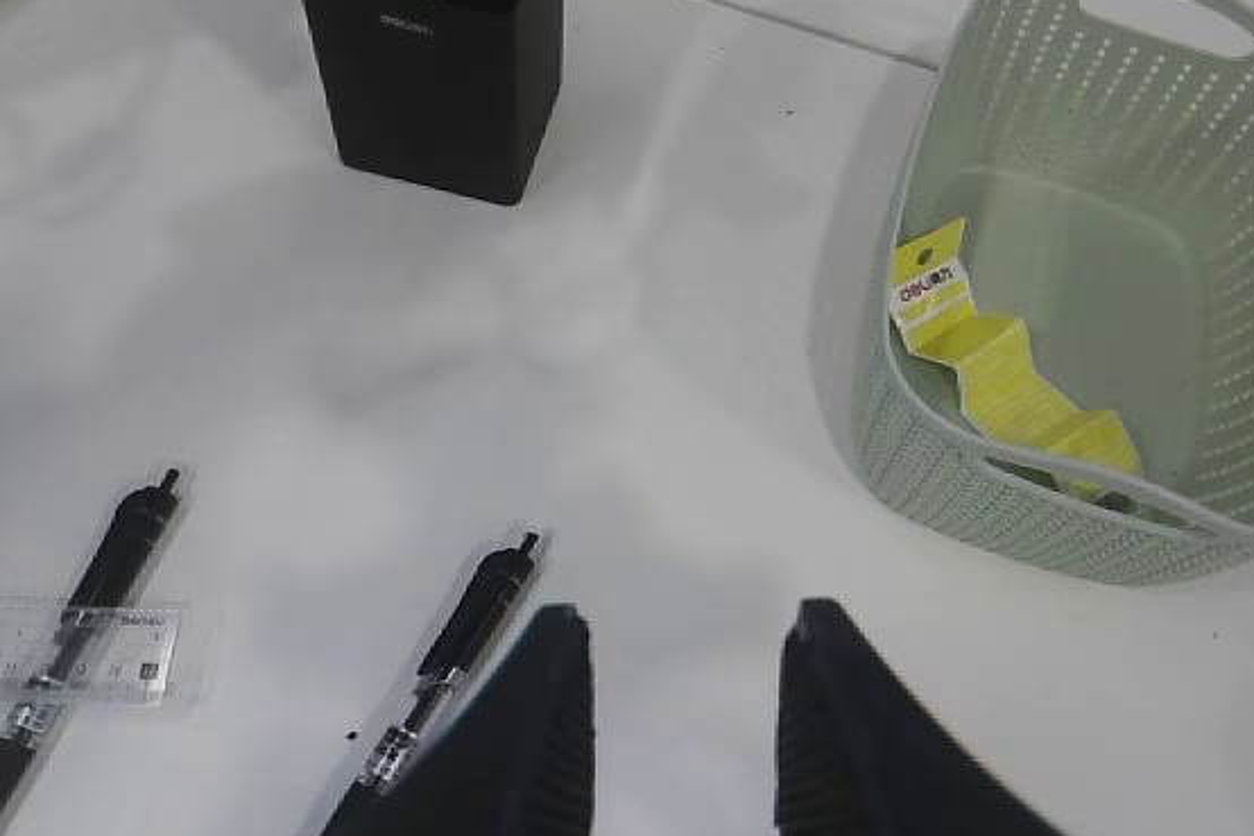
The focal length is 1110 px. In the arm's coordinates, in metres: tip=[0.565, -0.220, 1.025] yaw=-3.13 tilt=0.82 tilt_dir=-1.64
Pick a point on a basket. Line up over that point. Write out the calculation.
Basket: pixel (1169, 198)
Where the gripper would land: (595, 788)
Error right in the image ≈ 0.236 m
Error up in the image ≈ 0.234 m
Image right, in the arm's axes = (cos(yaw), sin(yaw)) = (cos(-3.13), sin(-3.13)) = (-1.000, -0.012)
Image up, in the arm's axes = (-sin(yaw), cos(yaw)) = (0.012, -1.000)
Move = error right × image right + error up × image up = 0.236 × (-1.000, -0.012) + 0.234 × (0.012, -1.000) = (-0.233, -0.237) m
Target = tip + move = (0.565, -0.220) + (-0.233, -0.237) = (0.332, -0.457) m
Distance to move = √((-0.233)² + (-0.237)²) = 0.332 m
Lined up before the move (within 0.02 m)? 0.332 ≥ 0.02, so no
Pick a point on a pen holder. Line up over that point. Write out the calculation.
Pen holder: pixel (444, 84)
Where the gripper would land: (595, 788)
Error right in the image ≈ -0.059 m
Error up in the image ≈ 0.232 m
Image right, in the arm's axes = (cos(yaw), sin(yaw)) = (cos(-3.13), sin(-3.13)) = (-1.000, -0.012)
Image up, in the arm's axes = (-sin(yaw), cos(yaw)) = (0.012, -1.000)
Move = error right × image right + error up × image up = -0.059 × (-1.000, -0.012) + 0.232 × (0.012, -1.000) = (0.062, -0.231) m
Target = tip + move = (0.565, -0.220) + (0.062, -0.231) = (0.627, -0.451) m
Distance to move = √(0.062² + (-0.231)²) = 0.239 m
Lined up before the move (within 0.02 m)? 0.239 ≥ 0.02, so no
